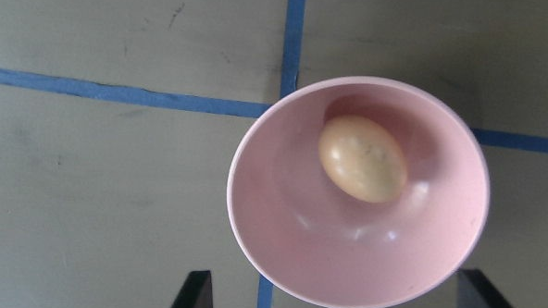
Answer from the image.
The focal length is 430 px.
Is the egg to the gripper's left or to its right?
right
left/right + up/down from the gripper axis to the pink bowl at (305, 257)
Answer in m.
left 0.009 m / down 0.031 m
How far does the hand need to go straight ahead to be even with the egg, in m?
~0.082 m
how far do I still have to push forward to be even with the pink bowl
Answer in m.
~0.097 m
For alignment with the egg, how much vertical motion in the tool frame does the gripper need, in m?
up 0.033 m
